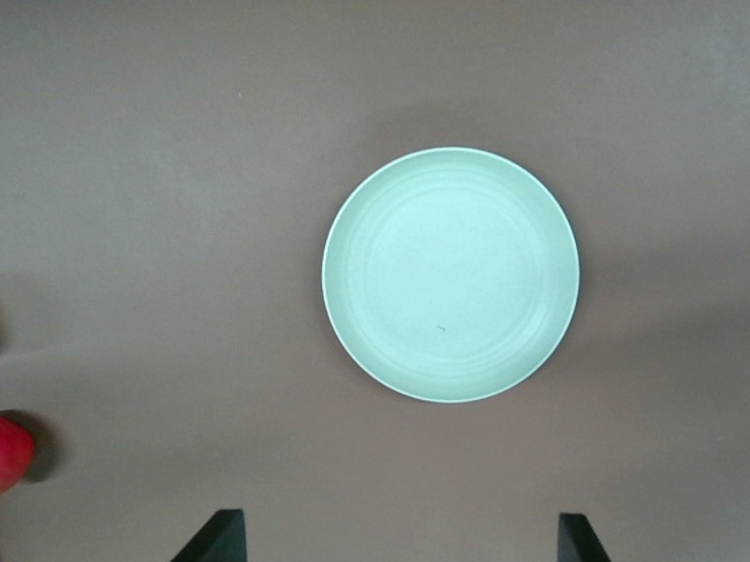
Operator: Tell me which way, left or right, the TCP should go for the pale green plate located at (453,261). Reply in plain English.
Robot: From the hand's current position, the pale green plate located at (453,261) is to the right.
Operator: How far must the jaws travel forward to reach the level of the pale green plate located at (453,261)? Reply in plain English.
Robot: In the pointing direction, the distance still to close between the jaws and the pale green plate located at (453,261) is 13.0 inches.
